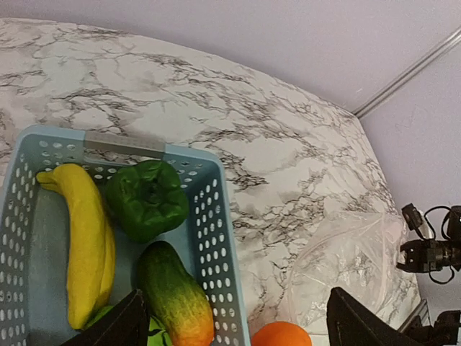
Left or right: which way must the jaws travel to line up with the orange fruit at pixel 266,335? Right
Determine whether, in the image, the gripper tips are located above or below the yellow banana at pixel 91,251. Below
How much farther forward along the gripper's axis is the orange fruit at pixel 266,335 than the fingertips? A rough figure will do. About 7 cm
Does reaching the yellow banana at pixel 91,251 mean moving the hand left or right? Left
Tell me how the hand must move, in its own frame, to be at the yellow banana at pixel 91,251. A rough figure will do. Left by 12 cm, down by 4 cm, forward by 6 cm
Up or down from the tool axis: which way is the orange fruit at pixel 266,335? Down
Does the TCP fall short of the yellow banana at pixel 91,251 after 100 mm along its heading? No
